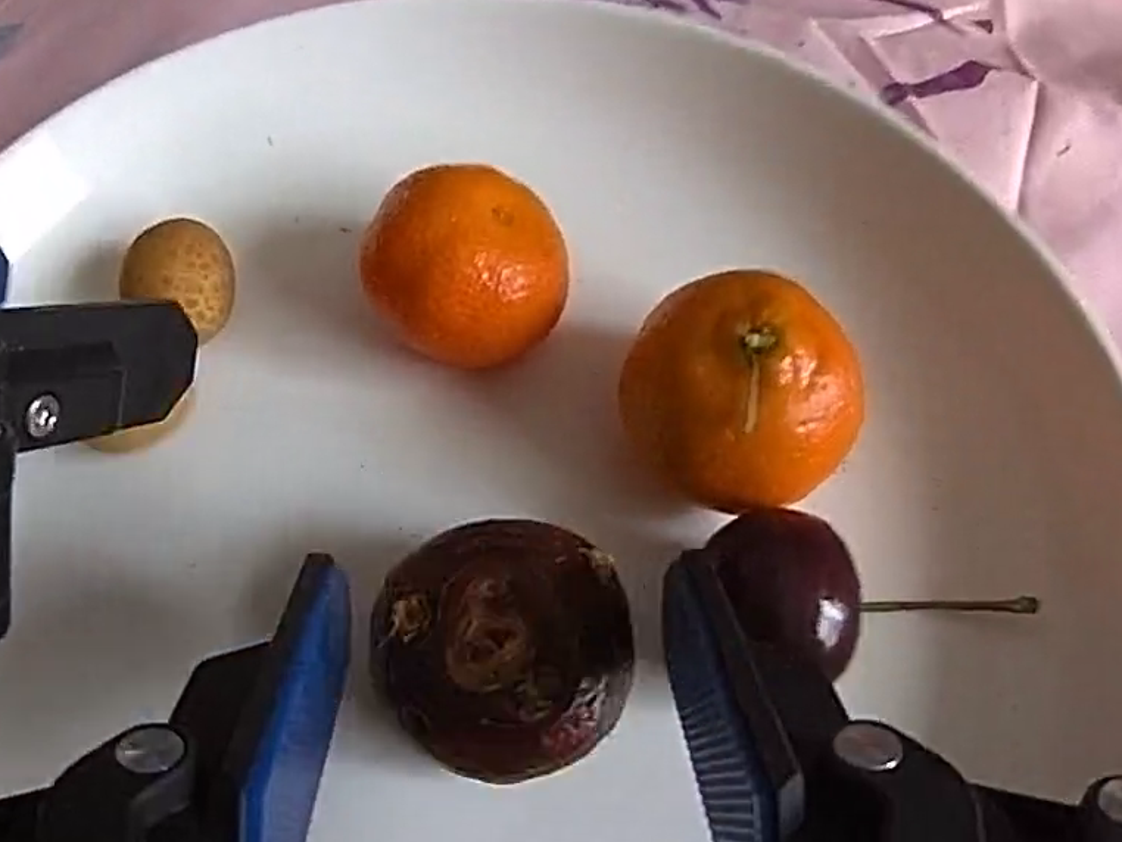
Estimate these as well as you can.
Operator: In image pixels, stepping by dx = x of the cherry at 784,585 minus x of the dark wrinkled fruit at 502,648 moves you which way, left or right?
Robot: Right.
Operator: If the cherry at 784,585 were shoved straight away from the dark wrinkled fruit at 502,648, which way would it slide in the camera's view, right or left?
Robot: Right.
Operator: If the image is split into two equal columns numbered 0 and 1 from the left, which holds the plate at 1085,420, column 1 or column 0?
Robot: Column 1.
